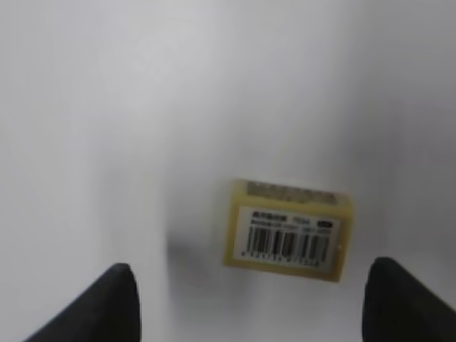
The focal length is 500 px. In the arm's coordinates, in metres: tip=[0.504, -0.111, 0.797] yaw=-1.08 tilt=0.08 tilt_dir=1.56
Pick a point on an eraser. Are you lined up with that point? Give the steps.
Eraser: pixel (286, 236)
Where the gripper would land: (256, 277)
Offset right in the picture ≈ 0.007 m
Offset up in the picture ≈ 0.012 m
Picture right, in the arm's axes = (cos(yaw), sin(yaw)) = (cos(-1.08), sin(-1.08)) = (0.471, -0.882)
Picture up, in the arm's axes = (-sin(yaw), cos(yaw)) = (0.882, 0.471)
Move = offset right × picture right + offset up × picture up = 0.007 × (0.471, -0.882) + 0.012 × (0.882, 0.471) = (0.014, -0.001) m
Goal = tip + move = (0.504, -0.111) + (0.014, -0.001) = (0.518, -0.112) m
Length of the move = √(0.014² + (-0.001)²) = 0.014 m
Lined up (within 0.02 m)? 0.014 < 0.02, so yes
